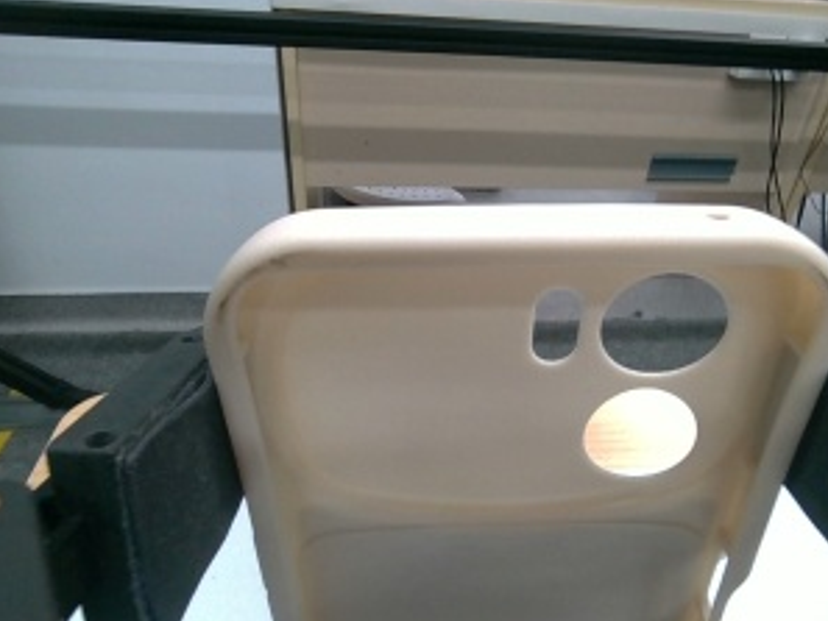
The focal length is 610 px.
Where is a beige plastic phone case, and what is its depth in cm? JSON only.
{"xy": [464, 527], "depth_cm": 9.0}
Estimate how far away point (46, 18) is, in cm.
79.2
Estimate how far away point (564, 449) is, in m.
0.09
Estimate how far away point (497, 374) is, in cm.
8.0
